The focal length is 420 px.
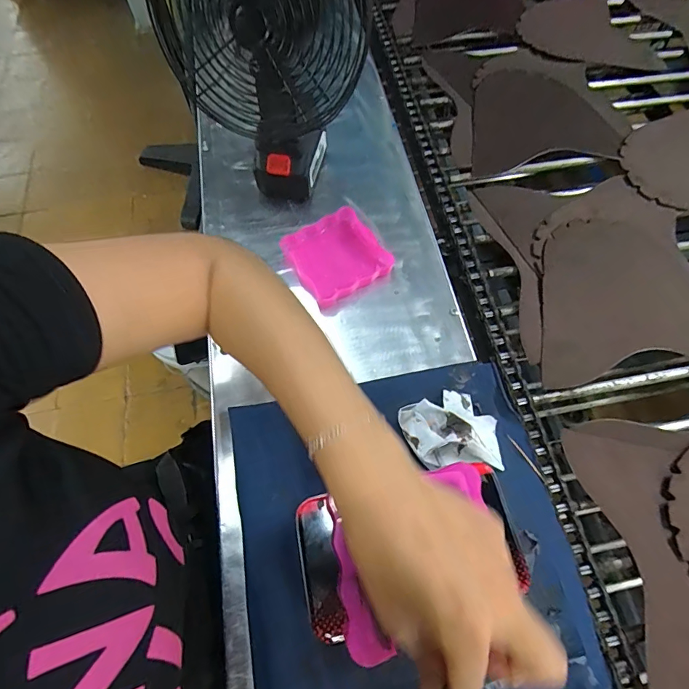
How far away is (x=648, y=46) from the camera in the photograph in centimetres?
76.5

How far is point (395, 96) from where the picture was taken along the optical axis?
676 millimetres

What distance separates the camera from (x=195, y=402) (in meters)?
1.25

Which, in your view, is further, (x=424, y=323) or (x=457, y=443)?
(x=424, y=323)

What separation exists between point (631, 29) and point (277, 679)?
113.5 centimetres

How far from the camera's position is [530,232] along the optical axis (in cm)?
56.2

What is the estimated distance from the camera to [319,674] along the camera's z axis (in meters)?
0.34

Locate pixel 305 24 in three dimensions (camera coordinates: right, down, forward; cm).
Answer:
(-3.6, -29.6, 38.8)

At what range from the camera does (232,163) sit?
600 mm

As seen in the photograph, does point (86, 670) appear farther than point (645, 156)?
No

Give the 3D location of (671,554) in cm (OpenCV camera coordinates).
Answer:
(31.5, 20.2, 40.4)

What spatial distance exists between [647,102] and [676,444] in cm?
57.8

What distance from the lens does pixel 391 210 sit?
561 millimetres

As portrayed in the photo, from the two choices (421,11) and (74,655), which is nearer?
(74,655)

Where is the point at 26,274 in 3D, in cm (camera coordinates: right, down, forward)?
(-15.4, -3.4, 20.2)

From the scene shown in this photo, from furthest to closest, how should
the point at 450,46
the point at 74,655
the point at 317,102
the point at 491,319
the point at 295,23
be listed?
1. the point at 450,46
2. the point at 491,319
3. the point at 317,102
4. the point at 295,23
5. the point at 74,655

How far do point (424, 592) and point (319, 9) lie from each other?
466 millimetres

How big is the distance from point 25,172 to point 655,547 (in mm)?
2091

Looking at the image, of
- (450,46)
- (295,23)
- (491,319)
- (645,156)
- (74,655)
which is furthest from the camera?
(450,46)

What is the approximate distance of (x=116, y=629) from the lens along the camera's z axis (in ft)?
0.66

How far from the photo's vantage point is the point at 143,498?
0.25m

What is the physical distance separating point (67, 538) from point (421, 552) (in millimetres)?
168

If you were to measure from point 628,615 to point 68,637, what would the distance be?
17.69 inches
